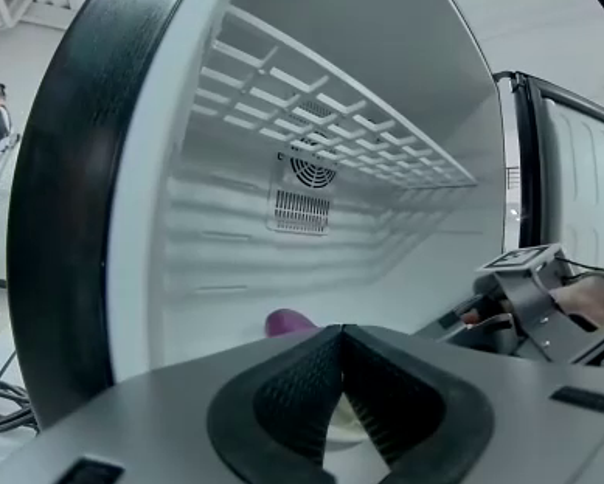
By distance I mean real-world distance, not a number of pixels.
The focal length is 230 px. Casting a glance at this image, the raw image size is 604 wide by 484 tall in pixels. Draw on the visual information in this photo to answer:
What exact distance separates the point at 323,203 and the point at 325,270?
10.3 centimetres

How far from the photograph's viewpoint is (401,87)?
29.1cm

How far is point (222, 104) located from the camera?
0.569 feet

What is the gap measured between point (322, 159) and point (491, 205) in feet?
0.849

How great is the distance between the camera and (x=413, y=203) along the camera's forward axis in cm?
37.6

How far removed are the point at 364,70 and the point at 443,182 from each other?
0.205 meters

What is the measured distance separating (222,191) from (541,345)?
32.4 centimetres

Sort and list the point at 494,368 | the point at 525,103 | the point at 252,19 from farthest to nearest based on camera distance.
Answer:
the point at 525,103 > the point at 252,19 > the point at 494,368

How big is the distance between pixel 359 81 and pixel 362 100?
0.203 m

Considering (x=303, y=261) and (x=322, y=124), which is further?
(x=303, y=261)

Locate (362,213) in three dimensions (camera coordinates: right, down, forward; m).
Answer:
(0.105, -0.049, 0.397)

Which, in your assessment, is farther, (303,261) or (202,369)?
(303,261)

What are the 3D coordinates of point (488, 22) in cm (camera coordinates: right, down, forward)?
(158.6, -191.9, 112.1)

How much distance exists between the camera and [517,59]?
1.361m

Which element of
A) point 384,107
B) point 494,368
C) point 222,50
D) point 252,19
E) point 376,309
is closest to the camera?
point 494,368

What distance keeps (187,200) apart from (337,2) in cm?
26.3

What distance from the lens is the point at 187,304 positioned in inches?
9.97

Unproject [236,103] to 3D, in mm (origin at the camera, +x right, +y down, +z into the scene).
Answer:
(-55, -110, 169)

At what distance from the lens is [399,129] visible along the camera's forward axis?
0.189m

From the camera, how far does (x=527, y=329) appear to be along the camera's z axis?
0.118 metres

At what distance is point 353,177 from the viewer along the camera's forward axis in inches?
14.47

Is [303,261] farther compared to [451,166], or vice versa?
[303,261]

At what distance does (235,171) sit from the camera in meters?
0.268
